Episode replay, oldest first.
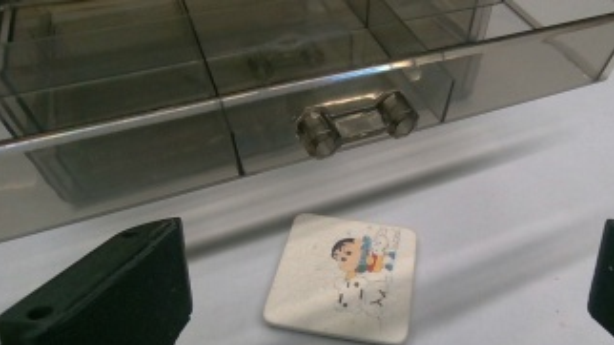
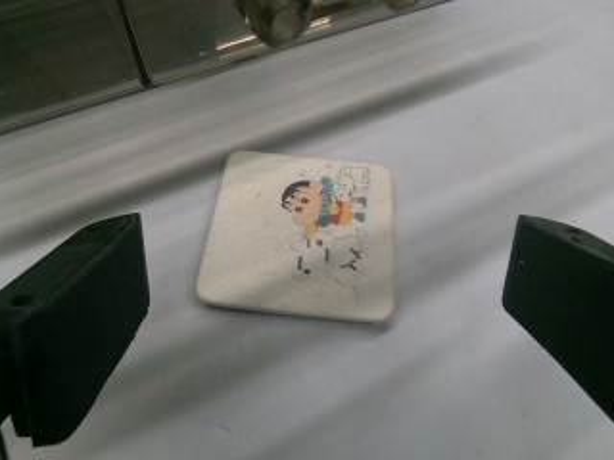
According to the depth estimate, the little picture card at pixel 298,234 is 0.134 m from the camera.
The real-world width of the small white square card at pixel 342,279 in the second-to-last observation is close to 0.059 m.
